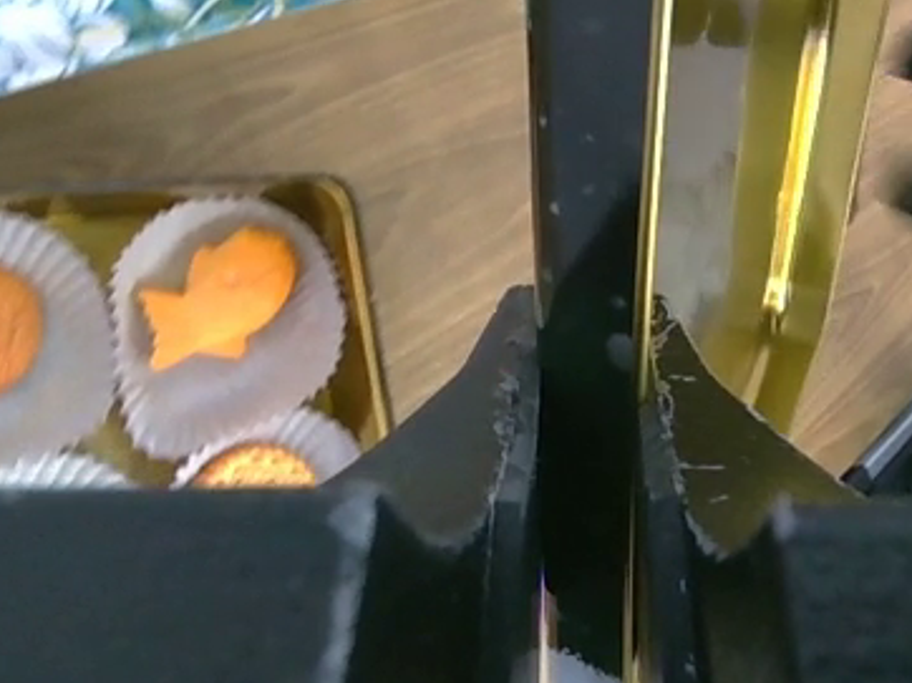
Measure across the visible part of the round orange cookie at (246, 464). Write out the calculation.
True span ≈ 3.6 cm
Edges: (205, 464), (308, 464)
Span in pixels = 308 - 205 = 103 px
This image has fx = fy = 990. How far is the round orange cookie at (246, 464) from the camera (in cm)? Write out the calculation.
Distance = focal length × true span / span in pixels = 990 × 3.6 / 103 = 34.6 cm
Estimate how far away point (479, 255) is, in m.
0.45
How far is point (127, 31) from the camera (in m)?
0.36
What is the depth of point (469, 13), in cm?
47.3
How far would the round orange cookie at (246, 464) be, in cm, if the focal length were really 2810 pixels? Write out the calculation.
Distance = focal length × true span / span in pixels = 2810 × 3.6 / 103 = 98.2 cm
